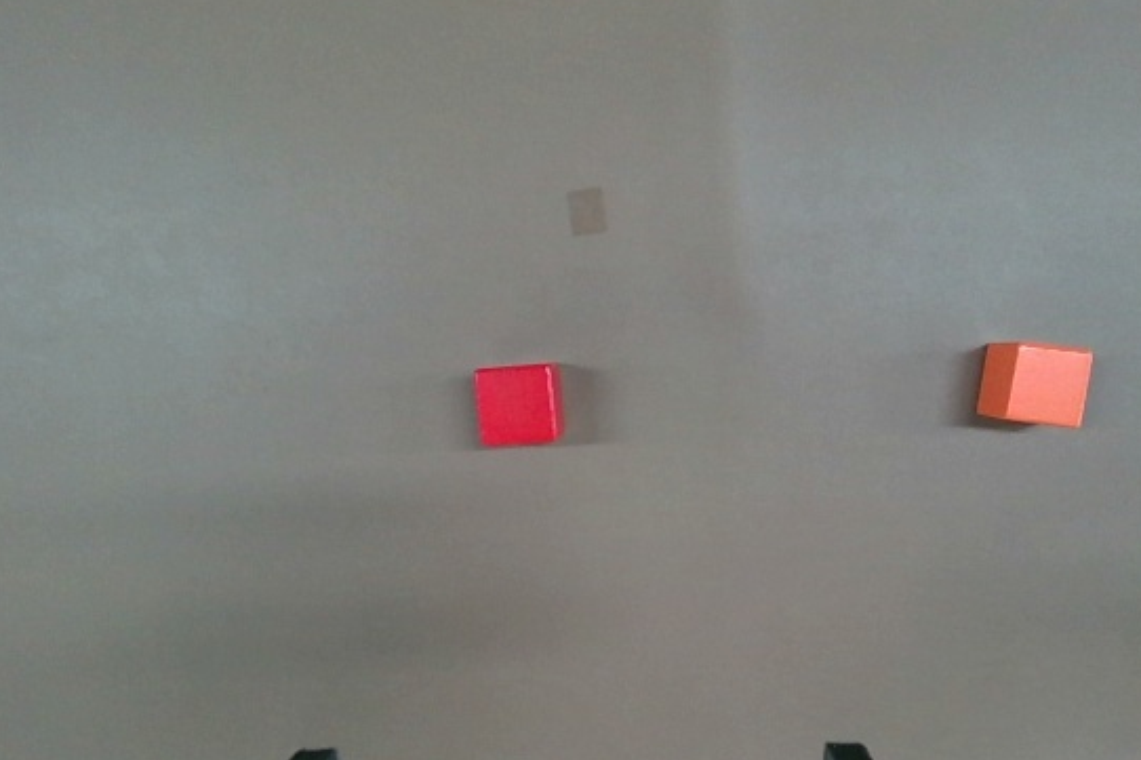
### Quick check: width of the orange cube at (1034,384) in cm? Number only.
6.6

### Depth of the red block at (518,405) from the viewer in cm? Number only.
52.1

